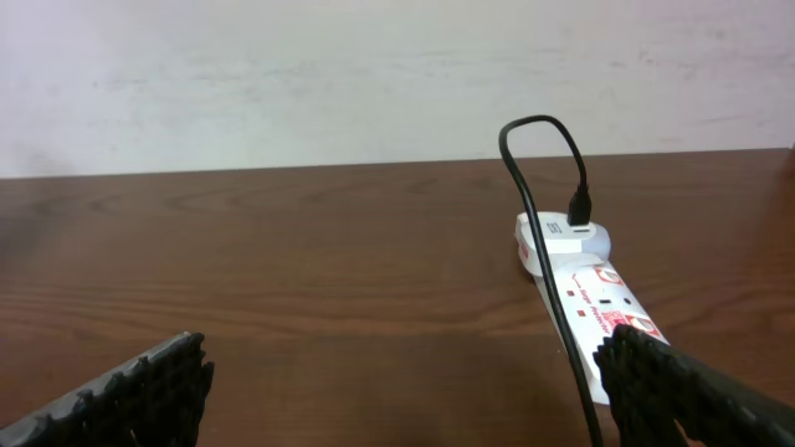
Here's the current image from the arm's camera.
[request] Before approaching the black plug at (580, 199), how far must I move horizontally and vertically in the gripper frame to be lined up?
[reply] Right by 15.1 centimetres / down by 4.9 centimetres.
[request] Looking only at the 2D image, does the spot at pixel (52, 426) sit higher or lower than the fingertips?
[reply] Lower.
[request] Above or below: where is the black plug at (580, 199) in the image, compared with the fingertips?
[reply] Above.
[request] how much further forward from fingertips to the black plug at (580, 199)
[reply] Around 23.6 centimetres.
